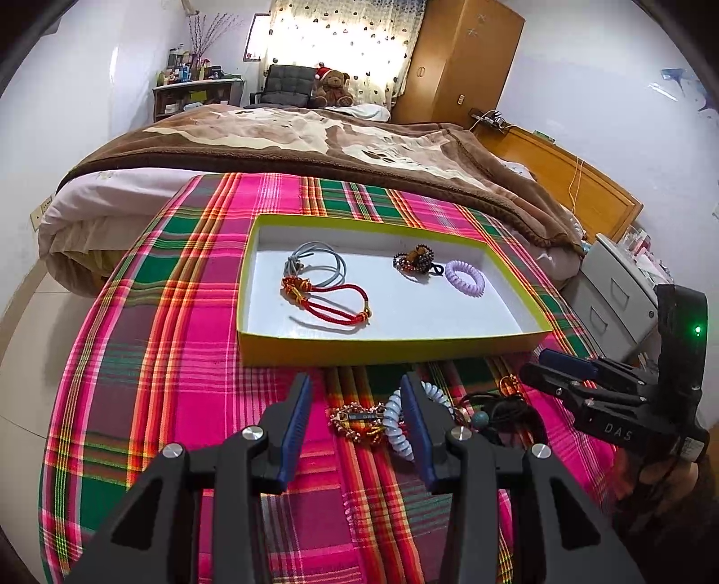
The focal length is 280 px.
1. Report the depth value at the plaid table located at (189, 324). No need to be exact.
177 mm
2. how much farther is pixel (543, 242) compared to the plaid cloth located at (180, 360)
No need to be exact.
550 mm
3. Need the farther of pixel (503, 393) and pixel (245, 374) from the camera.
pixel (503, 393)
4. What is the depth value of pixel (436, 311)? No need to be exact.
250 mm
5. Where along the depth axis is the yellow-rimmed tray located at (387, 348), counting from the camera? No need to be exact.
176 mm
6. Could you work out the distance between the plaid cloth located at (180, 360) and the plaid table located at (189, 324)? No need to be exact.
31 mm
